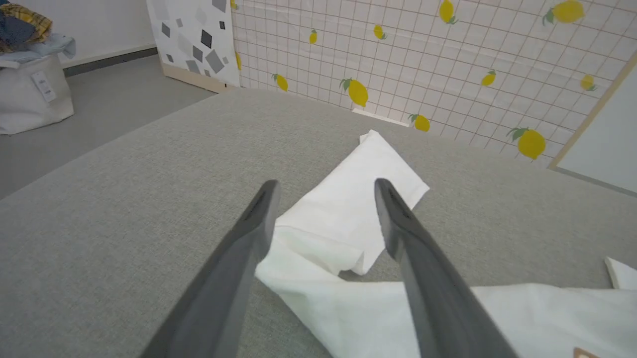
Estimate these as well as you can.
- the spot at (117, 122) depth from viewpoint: 97.1cm
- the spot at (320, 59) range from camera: 89.7cm
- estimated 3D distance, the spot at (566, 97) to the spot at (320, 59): 74.5cm
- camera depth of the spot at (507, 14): 60.4cm
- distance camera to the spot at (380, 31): 75.9cm
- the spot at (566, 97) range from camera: 63.2cm
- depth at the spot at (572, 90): 62.0cm
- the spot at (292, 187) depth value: 25.9cm
